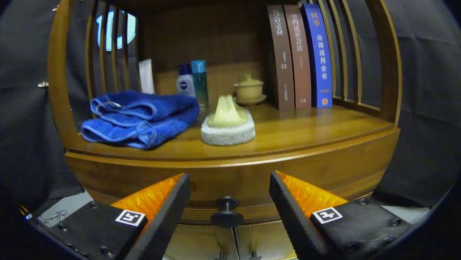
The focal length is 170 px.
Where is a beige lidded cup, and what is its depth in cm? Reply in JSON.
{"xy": [249, 89], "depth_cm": 41.8}
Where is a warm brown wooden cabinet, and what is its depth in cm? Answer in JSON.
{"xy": [230, 168], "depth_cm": 16.7}
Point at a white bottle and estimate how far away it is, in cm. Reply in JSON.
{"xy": [185, 82], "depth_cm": 46.2}
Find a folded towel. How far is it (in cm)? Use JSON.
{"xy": [140, 119], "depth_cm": 23.9}
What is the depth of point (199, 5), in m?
0.47
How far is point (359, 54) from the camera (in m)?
0.25
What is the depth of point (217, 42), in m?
0.49
